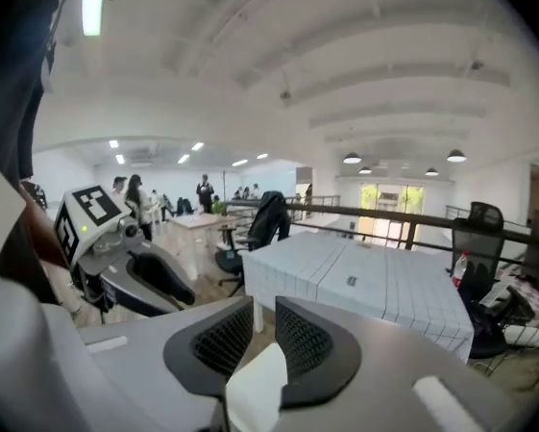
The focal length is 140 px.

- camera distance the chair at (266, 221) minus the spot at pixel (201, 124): -0.83 m
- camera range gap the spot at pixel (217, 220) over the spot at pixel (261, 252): 1.23 m
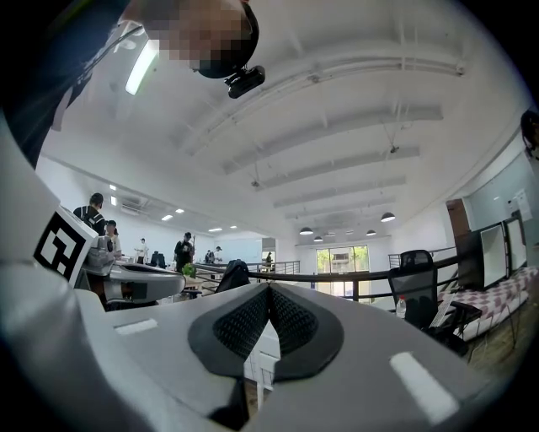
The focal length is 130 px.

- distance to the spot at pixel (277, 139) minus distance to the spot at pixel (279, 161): -0.64 m
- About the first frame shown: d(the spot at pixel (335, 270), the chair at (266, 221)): 0.94 m
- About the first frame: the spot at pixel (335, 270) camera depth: 0.69 m
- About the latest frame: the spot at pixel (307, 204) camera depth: 4.82 m
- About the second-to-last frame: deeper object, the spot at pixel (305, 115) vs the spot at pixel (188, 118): the spot at pixel (305, 115)
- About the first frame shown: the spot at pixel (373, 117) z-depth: 3.05 m
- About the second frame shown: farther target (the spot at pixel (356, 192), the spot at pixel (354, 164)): the spot at pixel (356, 192)
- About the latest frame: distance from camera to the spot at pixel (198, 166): 2.80 m
